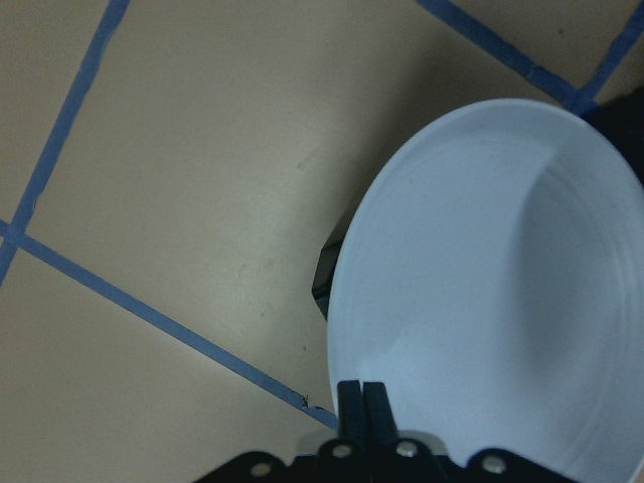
- Depth estimate for the surface at (269, 329), please.
(a) 28.9 cm
(b) 194.5 cm
(c) 103.0 cm
(d) 54.6 cm
- a
- What distance separates the surface at (89, 340) from the camera?
(a) 48.2 cm
(b) 29.6 cm
- b
- Looking at this photo, what's the depth of the surface at (523, 269)?
(a) 22.1 cm
(b) 60.8 cm
(c) 101.0 cm
(d) 36.7 cm
- a
